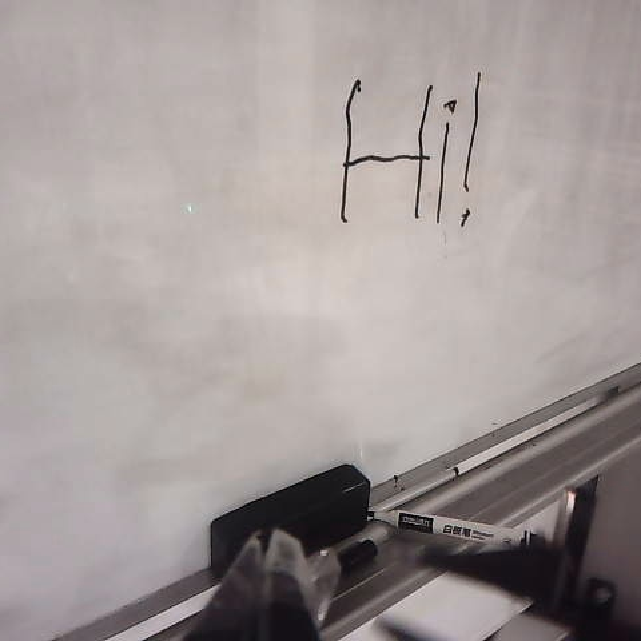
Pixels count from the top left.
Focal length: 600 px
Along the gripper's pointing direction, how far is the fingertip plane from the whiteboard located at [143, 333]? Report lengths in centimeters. 23.2 centimeters.
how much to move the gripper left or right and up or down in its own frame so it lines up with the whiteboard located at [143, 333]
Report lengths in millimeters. Left: 93 millimeters, down: 93 millimeters.
